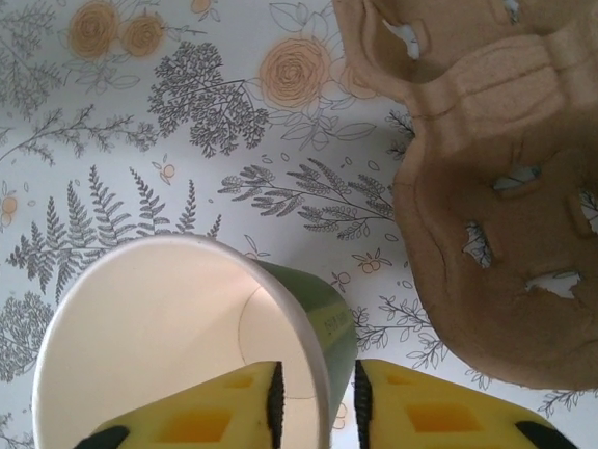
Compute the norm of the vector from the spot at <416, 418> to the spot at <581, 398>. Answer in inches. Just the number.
5.8

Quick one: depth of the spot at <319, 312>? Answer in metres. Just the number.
0.136

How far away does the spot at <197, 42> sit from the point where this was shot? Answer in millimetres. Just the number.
242

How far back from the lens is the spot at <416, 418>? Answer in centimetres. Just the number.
6.8

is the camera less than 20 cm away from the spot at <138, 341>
Yes.

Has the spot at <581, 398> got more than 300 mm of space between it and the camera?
No.

